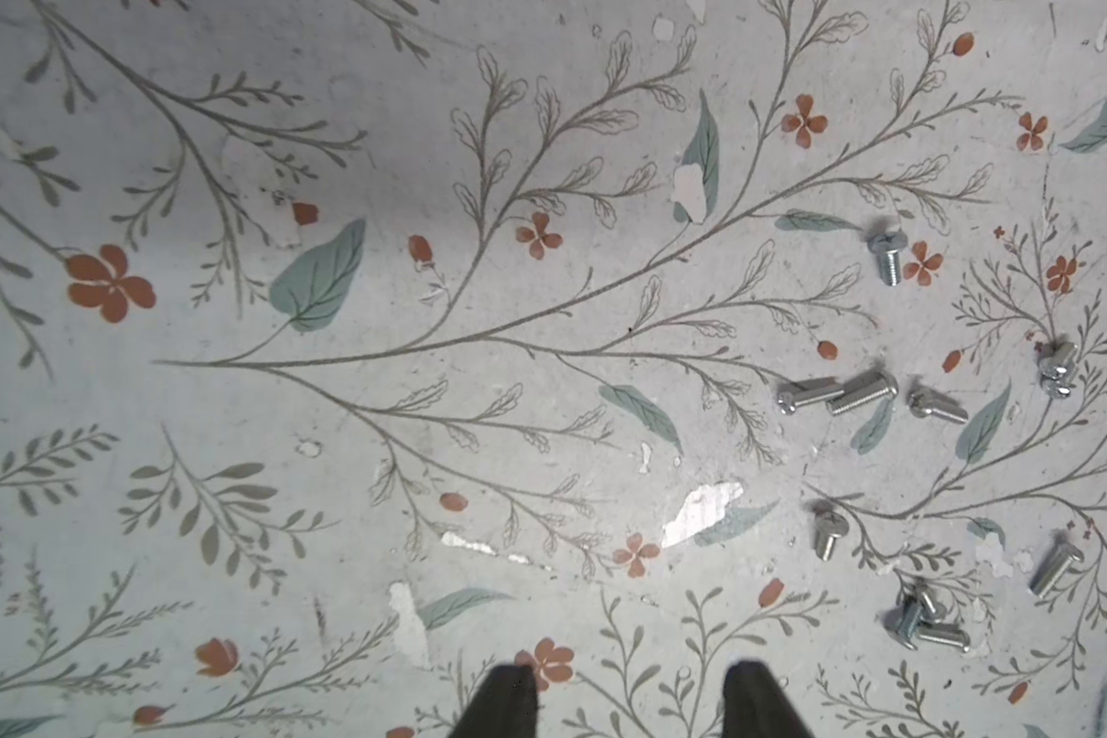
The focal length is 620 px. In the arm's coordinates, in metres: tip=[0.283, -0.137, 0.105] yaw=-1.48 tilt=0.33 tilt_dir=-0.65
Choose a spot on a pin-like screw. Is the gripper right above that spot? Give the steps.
Pin-like screw: at (813, 391)
Where the gripper would land: (567, 449)
Error right in the image ≈ 0.078 m
Error up in the image ≈ 0.013 m
Image right, in the arm's axes = (cos(yaw), sin(yaw)) = (cos(-1.48), sin(-1.48)) = (0.091, -0.996)
Image up, in the arm's axes = (-sin(yaw), cos(yaw)) = (0.996, 0.091)
Move = error right × image right + error up × image up = 0.078 × (0.091, -0.996) + 0.013 × (0.996, 0.091) = (0.020, -0.077) m
New position = tip + move = (0.283, -0.137) + (0.020, -0.077) = (0.303, -0.214) m
Distance to move = √(0.020² + (-0.077)²) = 0.080 m
Lined up (within 0.02 m)? 0.080 ≥ 0.02, so no
